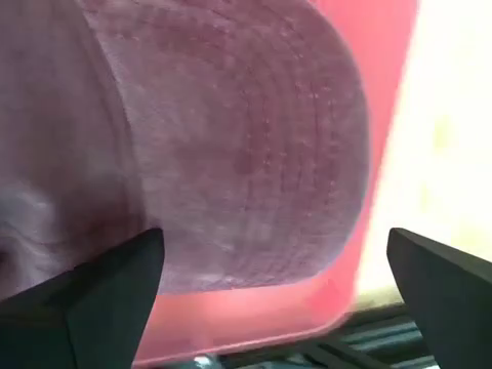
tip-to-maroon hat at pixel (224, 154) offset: left by 18 mm, up by 29 mm and forward by 6 mm
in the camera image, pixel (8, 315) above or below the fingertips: below
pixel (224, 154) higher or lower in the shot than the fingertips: higher
